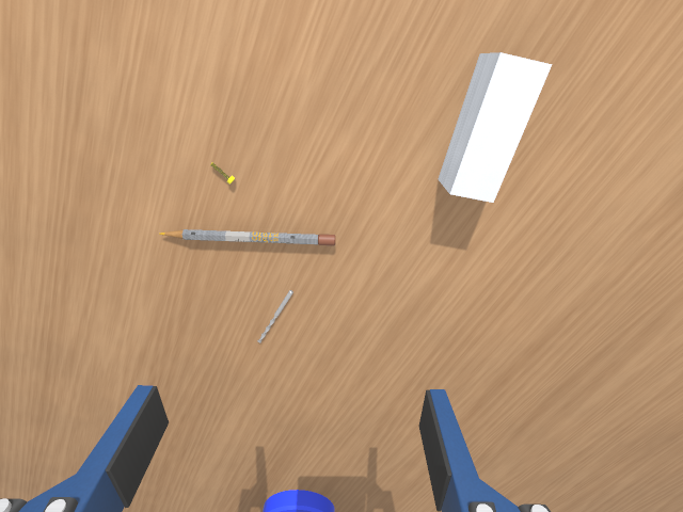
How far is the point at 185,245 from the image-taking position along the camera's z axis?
0.269m

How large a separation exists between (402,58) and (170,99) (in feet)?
0.472

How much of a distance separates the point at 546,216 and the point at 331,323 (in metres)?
0.186

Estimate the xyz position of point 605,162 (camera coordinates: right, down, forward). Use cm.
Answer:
(17.7, -6.2, 23.7)

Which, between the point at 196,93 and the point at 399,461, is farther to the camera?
the point at 399,461

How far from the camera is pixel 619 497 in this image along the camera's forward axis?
432 mm

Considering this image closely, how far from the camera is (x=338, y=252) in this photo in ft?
0.888

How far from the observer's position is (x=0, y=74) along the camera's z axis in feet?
0.700

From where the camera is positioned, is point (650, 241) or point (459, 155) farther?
point (650, 241)

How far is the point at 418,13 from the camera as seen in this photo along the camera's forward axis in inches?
7.77

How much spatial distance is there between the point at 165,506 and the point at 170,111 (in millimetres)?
478

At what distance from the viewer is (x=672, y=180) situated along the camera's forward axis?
9.54 inches

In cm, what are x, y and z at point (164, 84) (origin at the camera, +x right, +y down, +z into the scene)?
(-10.8, -10.4, 21.6)

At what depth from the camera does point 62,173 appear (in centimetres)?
24.2

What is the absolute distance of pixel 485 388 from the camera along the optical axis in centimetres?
34.2

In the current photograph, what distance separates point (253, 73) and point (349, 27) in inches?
2.43

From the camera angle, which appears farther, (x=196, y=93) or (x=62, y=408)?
(x=62, y=408)
